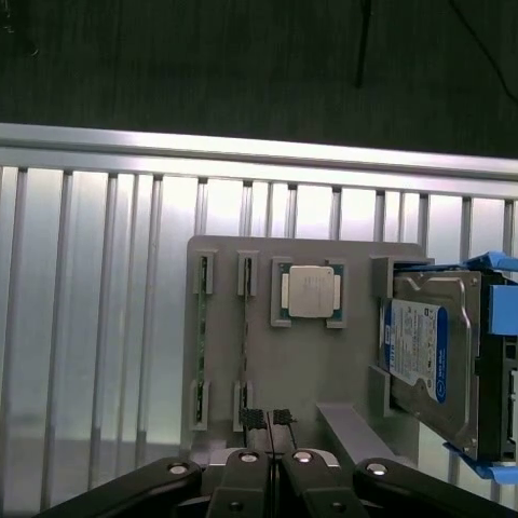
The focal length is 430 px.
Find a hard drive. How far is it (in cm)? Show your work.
Position in the image: (447, 360)
Endpoints: (448, 271), (448, 441)
Apparent span = 441 − 271 = 170 px
Actual span ≈ 10.0 cm
Distance from the camera = focal length × actual span ÷ apparent span = 430 × 10.0 ÷ 170 = 25.3 cm
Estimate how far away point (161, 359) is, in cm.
36.8
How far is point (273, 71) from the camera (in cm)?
124.7
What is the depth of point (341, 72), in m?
1.258
